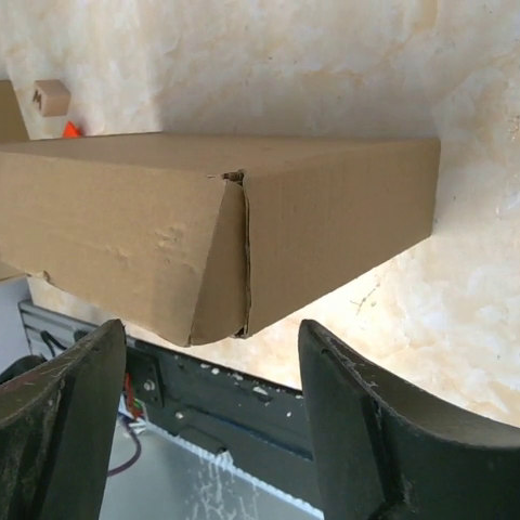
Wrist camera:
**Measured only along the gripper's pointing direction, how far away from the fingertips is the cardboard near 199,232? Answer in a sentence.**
The gripper's remaining advance to be level with the cardboard near 199,232 is 0.031 metres.

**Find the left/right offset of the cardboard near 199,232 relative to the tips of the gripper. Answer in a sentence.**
Taken left-right from the claw, the cardboard near 199,232 is located 0.004 metres left.

